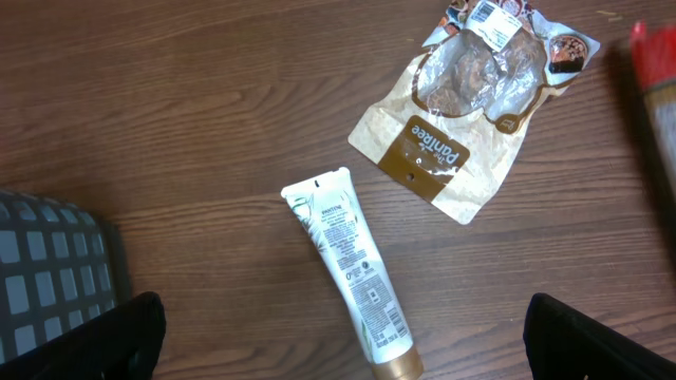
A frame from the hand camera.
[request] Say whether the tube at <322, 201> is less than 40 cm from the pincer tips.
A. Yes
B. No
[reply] A
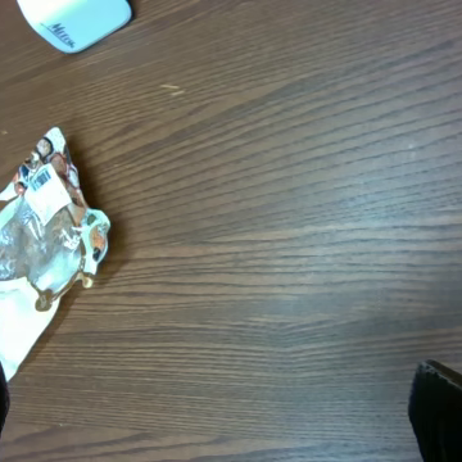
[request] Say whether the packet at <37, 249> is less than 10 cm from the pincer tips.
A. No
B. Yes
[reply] A
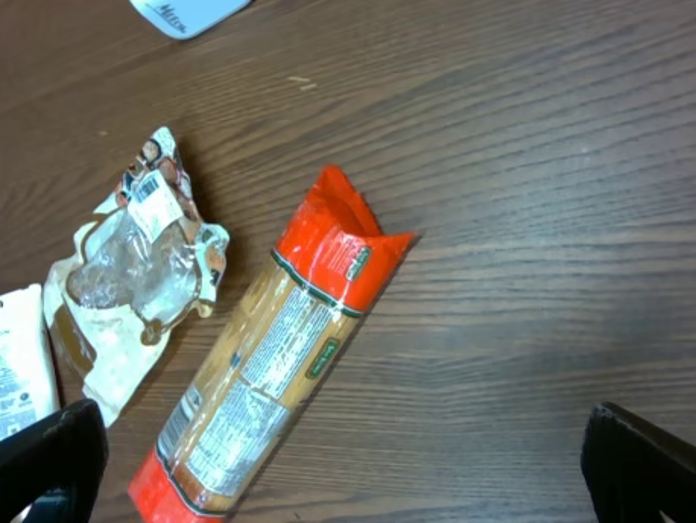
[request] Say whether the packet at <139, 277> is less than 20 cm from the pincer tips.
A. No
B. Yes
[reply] A
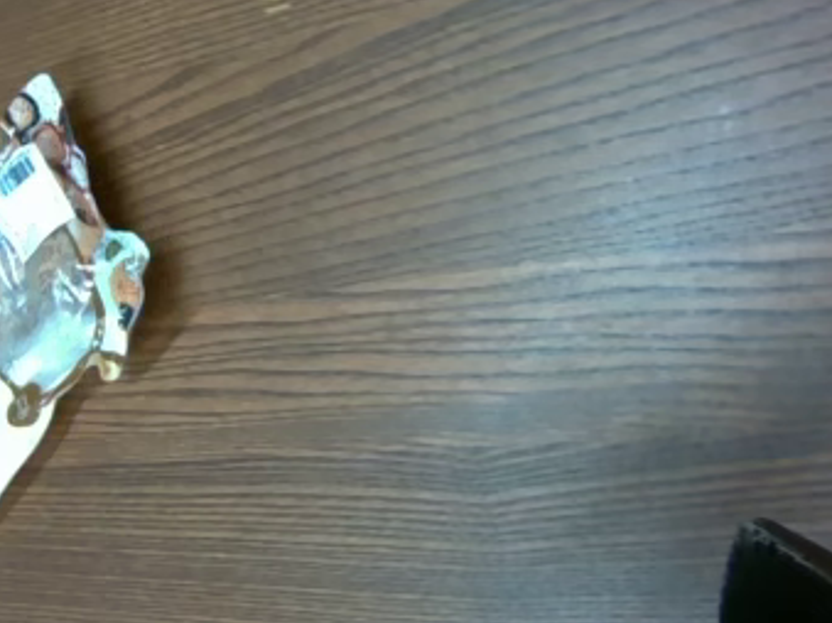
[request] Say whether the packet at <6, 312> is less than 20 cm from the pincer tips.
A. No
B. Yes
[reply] A
